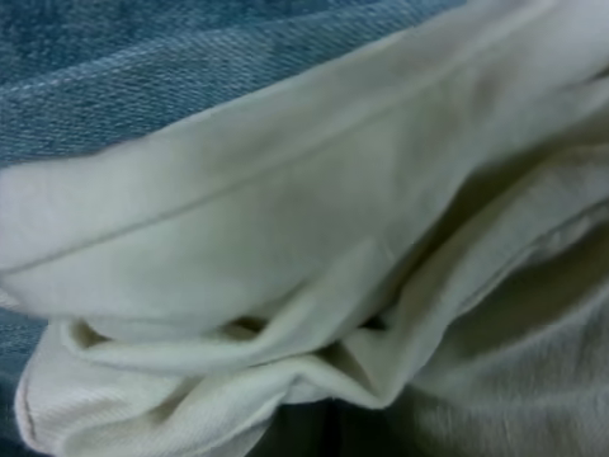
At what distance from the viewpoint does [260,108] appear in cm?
9.7

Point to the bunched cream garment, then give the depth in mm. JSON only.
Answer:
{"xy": [306, 229], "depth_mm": 96}

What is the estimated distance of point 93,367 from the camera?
9.5 centimetres

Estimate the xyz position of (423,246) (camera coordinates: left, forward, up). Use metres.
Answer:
(-0.030, 0.101, -0.005)

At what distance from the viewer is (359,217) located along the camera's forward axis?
9.8 cm

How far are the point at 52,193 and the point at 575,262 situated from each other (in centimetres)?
13.2

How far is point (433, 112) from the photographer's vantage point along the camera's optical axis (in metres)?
0.098

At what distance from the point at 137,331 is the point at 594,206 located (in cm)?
12.0

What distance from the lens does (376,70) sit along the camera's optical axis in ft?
0.317

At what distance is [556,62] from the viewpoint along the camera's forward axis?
0.328 feet

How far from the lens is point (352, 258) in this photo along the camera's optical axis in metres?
0.098

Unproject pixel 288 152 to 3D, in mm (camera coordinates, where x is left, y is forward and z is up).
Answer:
(3, 96, 17)

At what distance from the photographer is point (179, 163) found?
9.4cm

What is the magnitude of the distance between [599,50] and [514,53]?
2.4 cm

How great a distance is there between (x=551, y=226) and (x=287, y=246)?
0.070 metres
